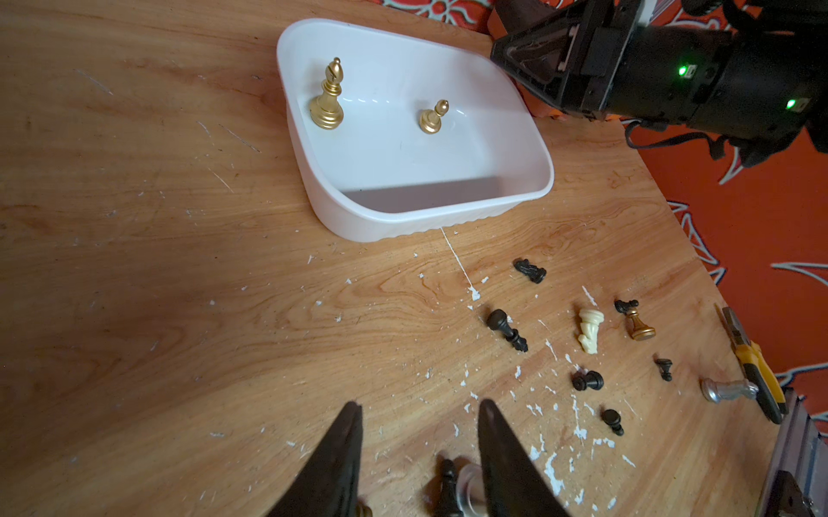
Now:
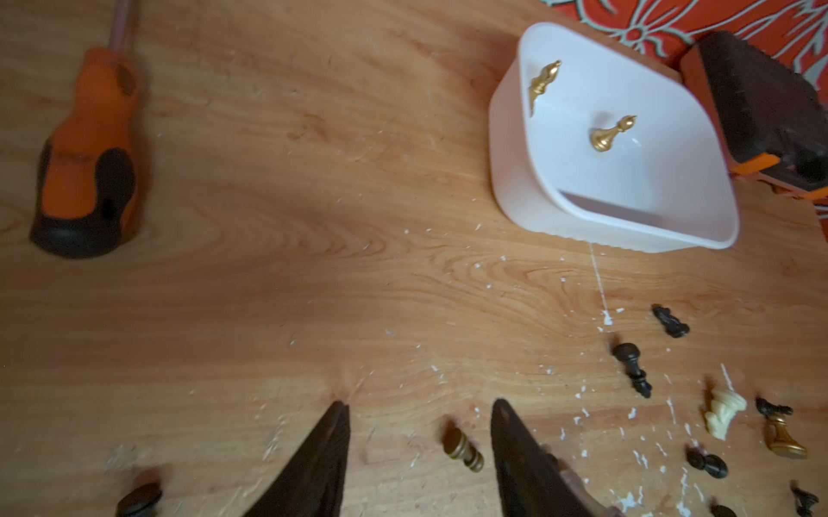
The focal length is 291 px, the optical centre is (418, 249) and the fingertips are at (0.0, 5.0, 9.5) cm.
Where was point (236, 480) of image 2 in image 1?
out of view
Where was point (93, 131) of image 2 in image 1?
out of view
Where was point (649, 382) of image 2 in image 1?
[524, 336]
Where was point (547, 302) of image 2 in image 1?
[410, 305]
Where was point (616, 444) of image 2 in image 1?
[510, 409]
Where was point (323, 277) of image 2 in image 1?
[92, 414]
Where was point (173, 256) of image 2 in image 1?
out of view
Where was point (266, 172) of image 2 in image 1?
out of view
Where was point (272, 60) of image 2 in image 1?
out of view
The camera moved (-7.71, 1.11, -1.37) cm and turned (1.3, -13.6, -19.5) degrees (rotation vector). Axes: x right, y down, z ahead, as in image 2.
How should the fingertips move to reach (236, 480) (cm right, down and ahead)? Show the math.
Same point in image 1: out of view, so can't triangulate
Depth by eye ~ 14.9 cm
Right of the camera ~ -9.4 cm
Down from the camera ~ 11.1 cm
Offset = (right, down, depth) - fingertips = (-9.4, 11.1, 14.9) - (0.0, 5.0, 9.5) = (-9.4, 6.1, 5.4) cm
Would closing now pinch that exact spot? no
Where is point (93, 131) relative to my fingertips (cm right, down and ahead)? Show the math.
Same point in image 1: out of view, so can't triangulate
Depth by eye ~ 14.3 cm
Right of the camera ~ -16.1 cm
Down from the camera ~ -5.5 cm
Offset = (right, down, depth) - fingertips = (-16.1, -5.5, 14.3) - (0.0, 5.0, 9.5) = (-16.1, -10.5, 4.8) cm
Would closing now pinch that exact spot? no
